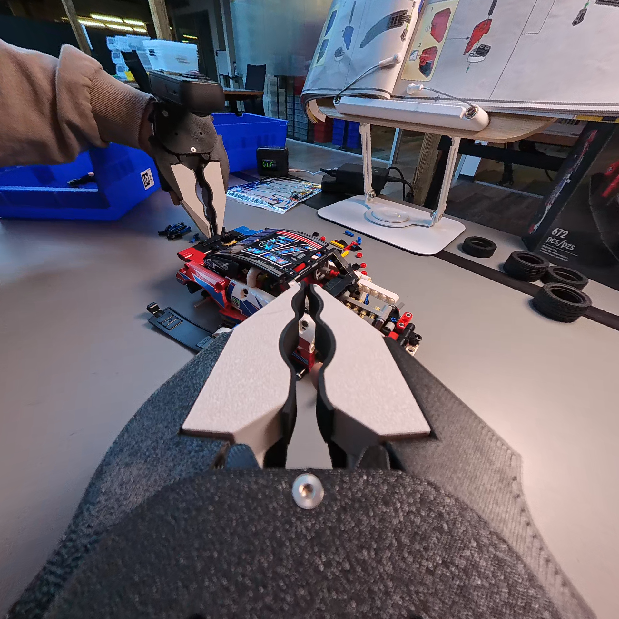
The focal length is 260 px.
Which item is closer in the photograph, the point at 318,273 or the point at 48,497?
the point at 48,497

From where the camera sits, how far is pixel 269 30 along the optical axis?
14.141 feet

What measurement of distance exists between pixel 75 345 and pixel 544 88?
49.5 cm

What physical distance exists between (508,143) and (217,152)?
5.358ft

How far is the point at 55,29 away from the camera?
4.505 m

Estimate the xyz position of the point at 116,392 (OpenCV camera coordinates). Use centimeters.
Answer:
(-14.6, 6.3, 19.7)

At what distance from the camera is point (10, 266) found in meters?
0.318

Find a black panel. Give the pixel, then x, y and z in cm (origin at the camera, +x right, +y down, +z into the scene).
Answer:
(177, 326), at (-12.6, 1.6, 24.8)

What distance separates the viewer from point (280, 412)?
6.9 cm

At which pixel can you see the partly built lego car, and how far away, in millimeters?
[268, 264], 210 millimeters

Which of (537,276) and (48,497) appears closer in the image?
(48,497)

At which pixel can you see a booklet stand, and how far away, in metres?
(392, 221), 0.439 metres

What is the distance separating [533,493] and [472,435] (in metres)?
0.156

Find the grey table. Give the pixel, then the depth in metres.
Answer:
(100, 335), 0.240 metres

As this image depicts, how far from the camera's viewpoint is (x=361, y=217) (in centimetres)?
46.5

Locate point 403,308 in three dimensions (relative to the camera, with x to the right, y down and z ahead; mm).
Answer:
(103, -2, 285)

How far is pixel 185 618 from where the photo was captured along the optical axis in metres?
0.036

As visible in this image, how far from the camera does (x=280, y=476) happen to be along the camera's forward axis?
0.052 meters

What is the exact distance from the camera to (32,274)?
30.6 centimetres

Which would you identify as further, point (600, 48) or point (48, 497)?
point (600, 48)

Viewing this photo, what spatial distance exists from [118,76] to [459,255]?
555.5 cm
